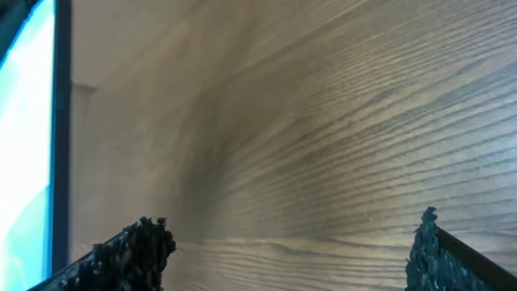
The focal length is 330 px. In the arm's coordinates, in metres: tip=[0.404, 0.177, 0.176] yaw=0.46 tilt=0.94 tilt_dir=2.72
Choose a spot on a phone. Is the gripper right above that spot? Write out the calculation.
Phone: pixel (20, 226)
Going straight down, the gripper lands at: (466, 216)
Error right in the image ≈ -0.098 m
Error up in the image ≈ 0.000 m
Image right, in the arm's axes = (cos(yaw), sin(yaw)) = (cos(0.46), sin(0.46)) = (0.896, 0.444)
Image up, in the arm's axes = (-sin(yaw), cos(yaw)) = (-0.444, 0.896)
Move = error right · image right + error up · image up = -0.098 · (0.896, 0.444) + 0.000 · (-0.444, 0.896) = (-0.088, -0.044) m
New position = tip + move = (0.404, 0.177) + (-0.088, -0.044) = (0.316, 0.133) m
Distance to move = √((-0.088)² + (-0.044)²) = 0.098 m
Lined up (within 0.02 m)? 0.098 ≥ 0.02, so no
